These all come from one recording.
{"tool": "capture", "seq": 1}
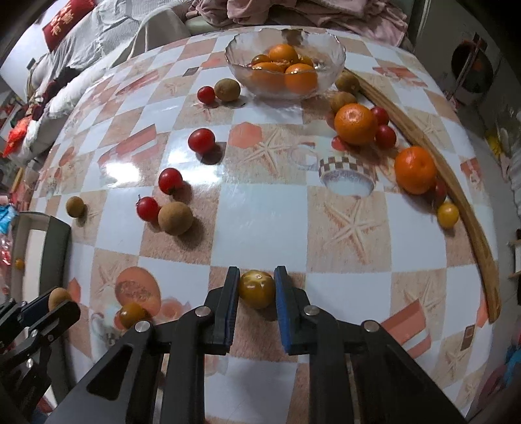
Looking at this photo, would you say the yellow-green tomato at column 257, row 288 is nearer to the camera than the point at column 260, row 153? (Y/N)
Y

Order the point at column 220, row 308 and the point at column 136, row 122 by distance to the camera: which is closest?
point at column 220, row 308

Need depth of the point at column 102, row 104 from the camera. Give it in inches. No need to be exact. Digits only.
10

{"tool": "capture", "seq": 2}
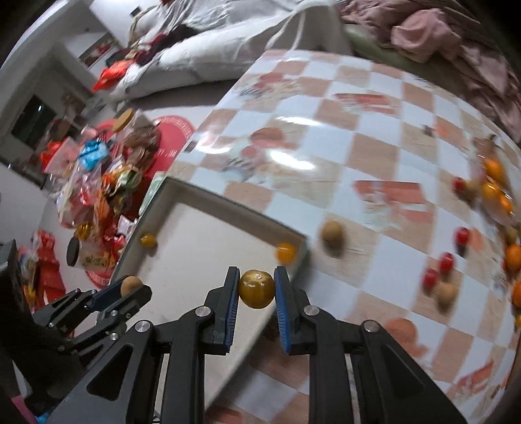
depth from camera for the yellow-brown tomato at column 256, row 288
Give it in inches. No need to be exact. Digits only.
4

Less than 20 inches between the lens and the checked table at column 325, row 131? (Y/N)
Y

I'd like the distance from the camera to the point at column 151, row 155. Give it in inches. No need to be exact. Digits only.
25

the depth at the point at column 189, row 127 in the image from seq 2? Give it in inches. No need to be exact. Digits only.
26

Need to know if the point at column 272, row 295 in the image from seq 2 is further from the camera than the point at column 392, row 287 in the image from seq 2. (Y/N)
N

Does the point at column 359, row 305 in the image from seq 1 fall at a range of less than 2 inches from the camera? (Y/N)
N

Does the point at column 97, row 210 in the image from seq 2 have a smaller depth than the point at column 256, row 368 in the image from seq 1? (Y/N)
N

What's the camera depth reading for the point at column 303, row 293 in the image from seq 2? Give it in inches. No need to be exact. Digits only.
4

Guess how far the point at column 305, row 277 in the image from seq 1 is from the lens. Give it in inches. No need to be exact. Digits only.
5

